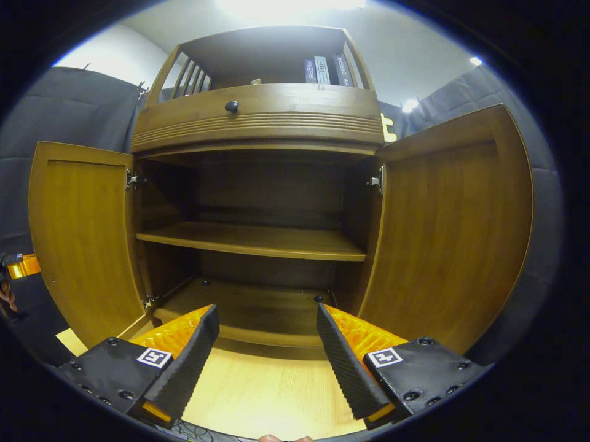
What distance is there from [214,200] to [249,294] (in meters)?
0.426

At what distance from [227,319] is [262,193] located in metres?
0.498

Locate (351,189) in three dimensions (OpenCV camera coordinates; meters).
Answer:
(0.167, -0.104, 0.552)

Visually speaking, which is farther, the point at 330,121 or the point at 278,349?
the point at 278,349

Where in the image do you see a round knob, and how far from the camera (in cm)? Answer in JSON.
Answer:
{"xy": [231, 106], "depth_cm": 29.4}

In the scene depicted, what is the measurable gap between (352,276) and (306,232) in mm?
214

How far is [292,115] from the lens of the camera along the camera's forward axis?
315mm

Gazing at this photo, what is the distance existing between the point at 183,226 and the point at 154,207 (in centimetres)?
11.8

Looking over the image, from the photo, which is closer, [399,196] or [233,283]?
[399,196]

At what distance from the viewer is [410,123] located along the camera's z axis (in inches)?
41.26

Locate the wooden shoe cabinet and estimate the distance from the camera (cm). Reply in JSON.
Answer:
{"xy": [258, 120], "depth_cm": 31.7}

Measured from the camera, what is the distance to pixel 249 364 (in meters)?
0.420

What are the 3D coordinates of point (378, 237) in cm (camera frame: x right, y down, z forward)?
(14.6, 3.1, 31.8)

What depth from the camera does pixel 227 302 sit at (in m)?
0.598

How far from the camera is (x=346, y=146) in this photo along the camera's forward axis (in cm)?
33.1

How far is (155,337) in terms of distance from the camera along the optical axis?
0.074 m

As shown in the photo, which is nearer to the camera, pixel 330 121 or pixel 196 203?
pixel 330 121

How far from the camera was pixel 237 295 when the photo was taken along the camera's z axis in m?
0.656

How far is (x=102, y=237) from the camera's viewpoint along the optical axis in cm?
27.0

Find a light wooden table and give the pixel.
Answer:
(267,393)
